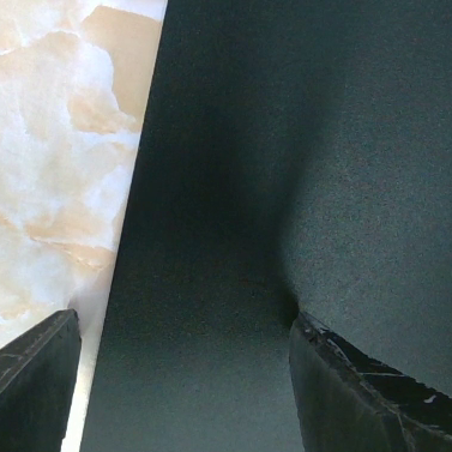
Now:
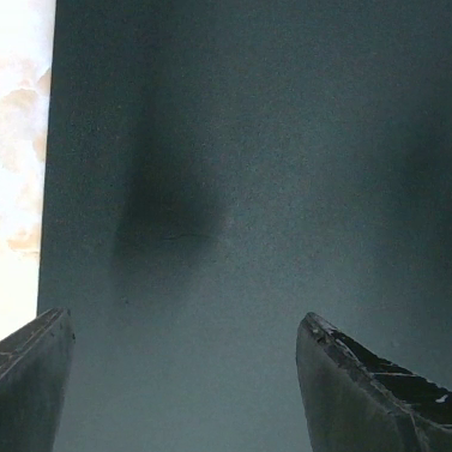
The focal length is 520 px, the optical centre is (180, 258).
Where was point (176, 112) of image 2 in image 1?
[256, 78]
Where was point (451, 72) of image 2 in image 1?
out of view
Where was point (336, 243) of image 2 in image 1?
[444, 272]
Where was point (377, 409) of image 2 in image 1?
on the gripper
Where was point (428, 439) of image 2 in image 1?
on the gripper
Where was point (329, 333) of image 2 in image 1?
on the gripper
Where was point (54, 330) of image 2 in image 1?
on the gripper
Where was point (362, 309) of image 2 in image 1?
out of view
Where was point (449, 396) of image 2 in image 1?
on the gripper
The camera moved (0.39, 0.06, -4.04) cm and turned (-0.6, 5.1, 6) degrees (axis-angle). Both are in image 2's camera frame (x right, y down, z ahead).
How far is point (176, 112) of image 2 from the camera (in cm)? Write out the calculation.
In image 1: (256, 78)
Lens distortion: small
Without the rotation = (256, 78) rotated by (0.6, -5.1, -6) degrees = (190, 69)
Shift in y = 69 - 112 = -43 px
Pixels from centre = 69 - 258 = -189 px
Depth = (focal length * move down - pixels from centre * move ahead) / shift = (520 * 0.06 - (-189) * (-4.04)) / (-43) = (31.2 - 763.56) / (-43) = -732.36 / (-43) = 17.0 cm
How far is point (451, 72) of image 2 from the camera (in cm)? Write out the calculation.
In image 1: out of view, so can't triangulate
Depth by eye: about 17.8 cm
